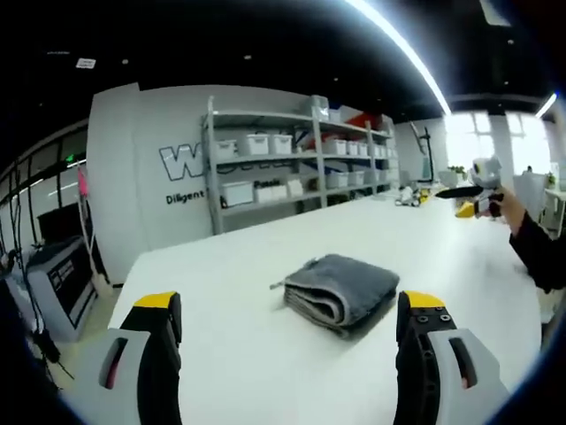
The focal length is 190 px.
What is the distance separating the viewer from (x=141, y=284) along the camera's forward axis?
408 mm

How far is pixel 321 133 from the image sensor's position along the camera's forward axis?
3181 mm

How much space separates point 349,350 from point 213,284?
1.183 feet

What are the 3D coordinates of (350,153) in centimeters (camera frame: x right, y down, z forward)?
(109.4, -97.7, 295.2)

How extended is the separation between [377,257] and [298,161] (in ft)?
9.102

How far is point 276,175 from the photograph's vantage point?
9.575 ft

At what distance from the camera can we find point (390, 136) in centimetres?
381.7

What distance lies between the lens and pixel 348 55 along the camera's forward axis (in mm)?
1968

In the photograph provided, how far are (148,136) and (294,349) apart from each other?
8.651 ft

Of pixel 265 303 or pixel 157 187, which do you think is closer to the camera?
pixel 265 303

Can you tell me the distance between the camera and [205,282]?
44.7cm

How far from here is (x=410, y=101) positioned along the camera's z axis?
333.0 centimetres

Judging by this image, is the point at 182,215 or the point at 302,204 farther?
the point at 302,204

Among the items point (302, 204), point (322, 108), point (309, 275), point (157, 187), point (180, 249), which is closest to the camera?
point (309, 275)

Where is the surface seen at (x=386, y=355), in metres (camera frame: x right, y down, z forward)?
(0.141, 0.202, 0.175)

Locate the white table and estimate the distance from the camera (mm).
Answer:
(222, 354), 214 mm

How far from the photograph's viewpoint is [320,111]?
100.36 inches

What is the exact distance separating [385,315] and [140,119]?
2.851 m

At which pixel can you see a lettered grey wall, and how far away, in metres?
(181, 164), 2.127 metres

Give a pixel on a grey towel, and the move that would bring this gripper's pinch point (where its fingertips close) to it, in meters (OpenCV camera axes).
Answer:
(340, 288), offset (0.086, 0.067, 0.138)
